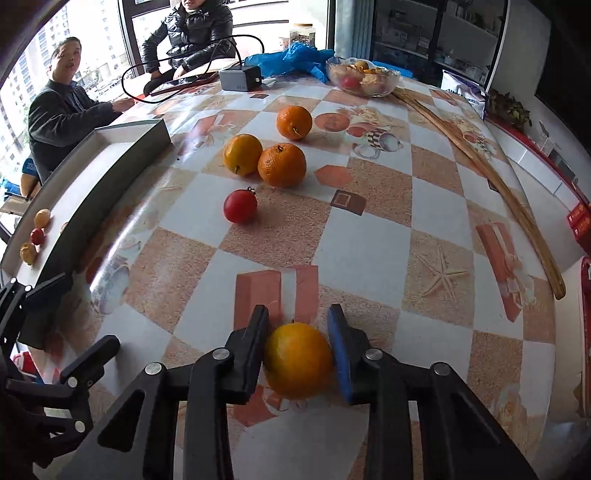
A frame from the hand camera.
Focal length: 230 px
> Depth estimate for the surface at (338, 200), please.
About 17.1 cm
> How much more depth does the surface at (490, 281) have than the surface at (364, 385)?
About 6.8 cm
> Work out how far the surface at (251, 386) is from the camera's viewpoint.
About 6.9 cm
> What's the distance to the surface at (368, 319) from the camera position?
About 12.6 cm
